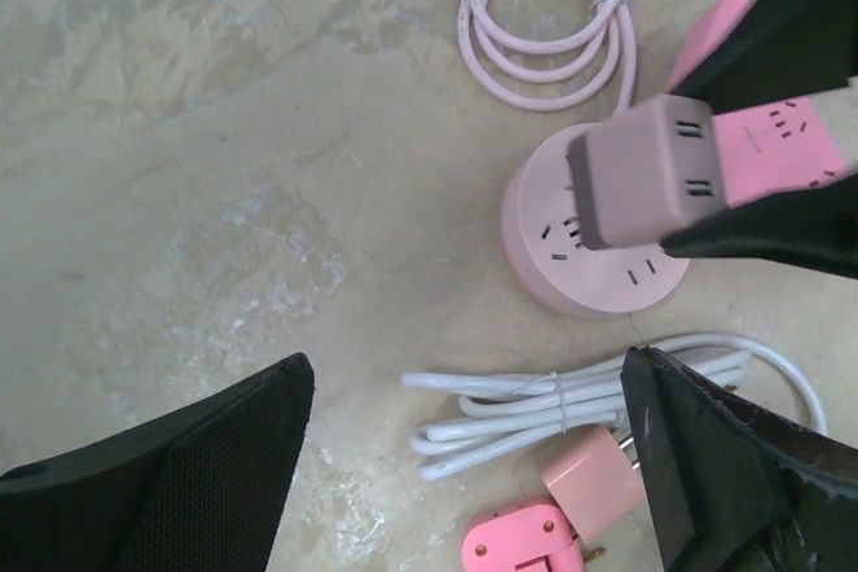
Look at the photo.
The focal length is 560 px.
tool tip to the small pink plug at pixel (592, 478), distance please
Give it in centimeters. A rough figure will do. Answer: 16
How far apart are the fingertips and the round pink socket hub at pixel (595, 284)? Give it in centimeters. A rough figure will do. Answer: 14
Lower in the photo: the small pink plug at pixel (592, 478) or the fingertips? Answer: the small pink plug at pixel (592, 478)
